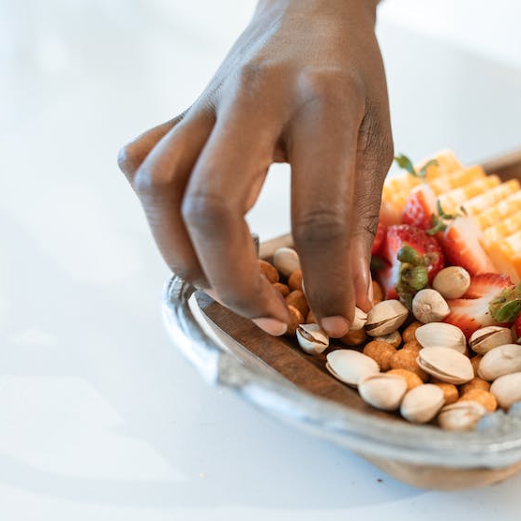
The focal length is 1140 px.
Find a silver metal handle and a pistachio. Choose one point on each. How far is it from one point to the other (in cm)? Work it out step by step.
Silver metal handle: at (339, 417), depth ≈ 37.4 cm
Pistachio: at (445, 364), depth ≈ 43.0 cm
Difference in the image plane ≈ 4.1 cm
Depth difference = 43.0 - 37.4 = 5.6 cm
Straight-line distance = sqrt(difference in the image plane^2 + depth difference^2) = sqrt(4.1^2 + 5.6^2) = 6.9 cm
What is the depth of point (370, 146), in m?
0.44
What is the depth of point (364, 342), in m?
0.46
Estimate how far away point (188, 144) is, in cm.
39.2
